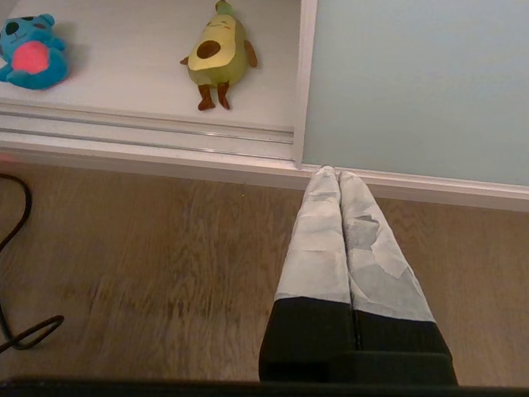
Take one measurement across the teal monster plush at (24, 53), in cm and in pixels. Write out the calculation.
Physical size ≈ 12.7 cm
Edges: (1, 57), (64, 48)
Size in the image = √((64 − 1)² + (57 − 48)²) = 64 px
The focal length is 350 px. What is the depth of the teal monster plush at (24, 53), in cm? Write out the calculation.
Depth = focal length × physical size ÷ size in the image = 350 × 12.7 ÷ 64 = 69.5 cm
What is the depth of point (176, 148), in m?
0.746
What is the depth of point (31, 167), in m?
0.781
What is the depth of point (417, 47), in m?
0.474
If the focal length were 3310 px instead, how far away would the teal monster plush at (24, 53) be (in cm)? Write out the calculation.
Depth = focal length × physical size ÷ size in the image = 3310 × 12.7 ÷ 64 = 656.8 cm
